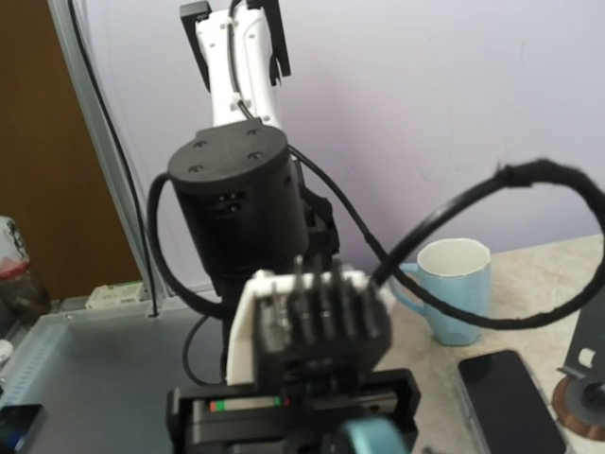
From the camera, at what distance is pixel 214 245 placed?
0.212m

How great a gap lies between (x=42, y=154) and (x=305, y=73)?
99.1cm

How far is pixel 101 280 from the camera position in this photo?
4.838 ft

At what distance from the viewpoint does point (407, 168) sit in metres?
0.707

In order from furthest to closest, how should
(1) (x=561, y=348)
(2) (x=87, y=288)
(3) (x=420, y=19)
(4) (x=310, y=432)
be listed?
(2) (x=87, y=288) > (3) (x=420, y=19) > (1) (x=561, y=348) > (4) (x=310, y=432)

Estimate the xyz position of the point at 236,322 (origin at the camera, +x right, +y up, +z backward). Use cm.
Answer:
(-2.0, -3.0, -15.3)

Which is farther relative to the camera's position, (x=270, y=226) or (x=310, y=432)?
(x=270, y=226)

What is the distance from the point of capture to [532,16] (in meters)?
0.602

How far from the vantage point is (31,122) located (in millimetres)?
1252

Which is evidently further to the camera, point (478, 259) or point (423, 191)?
point (423, 191)

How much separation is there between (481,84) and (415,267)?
298 millimetres

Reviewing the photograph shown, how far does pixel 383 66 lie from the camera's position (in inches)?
25.26

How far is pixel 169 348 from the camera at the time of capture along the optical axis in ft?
2.163

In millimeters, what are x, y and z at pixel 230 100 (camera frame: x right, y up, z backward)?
(-49, 92, -343)

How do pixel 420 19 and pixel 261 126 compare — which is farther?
pixel 420 19

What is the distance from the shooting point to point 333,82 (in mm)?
653

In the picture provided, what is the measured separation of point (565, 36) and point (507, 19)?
0.095 m

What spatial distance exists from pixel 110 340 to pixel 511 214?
66.0cm

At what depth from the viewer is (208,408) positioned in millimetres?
171

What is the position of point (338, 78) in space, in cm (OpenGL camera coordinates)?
(5.7, 20.5, -65.1)

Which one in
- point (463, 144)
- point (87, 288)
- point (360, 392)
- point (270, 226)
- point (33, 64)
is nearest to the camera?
point (360, 392)

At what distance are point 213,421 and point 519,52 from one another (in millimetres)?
657

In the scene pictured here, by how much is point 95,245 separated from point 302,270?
4.705ft
